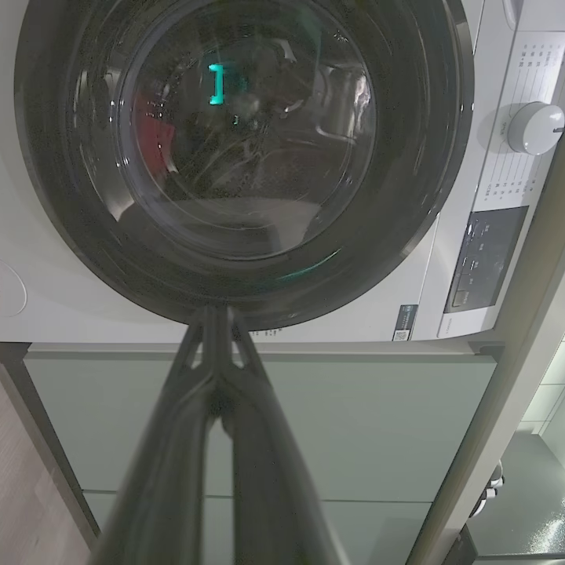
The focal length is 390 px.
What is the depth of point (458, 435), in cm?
71.9
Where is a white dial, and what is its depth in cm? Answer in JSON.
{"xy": [537, 122], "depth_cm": 41.5}
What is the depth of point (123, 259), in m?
0.50
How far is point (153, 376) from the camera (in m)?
0.65
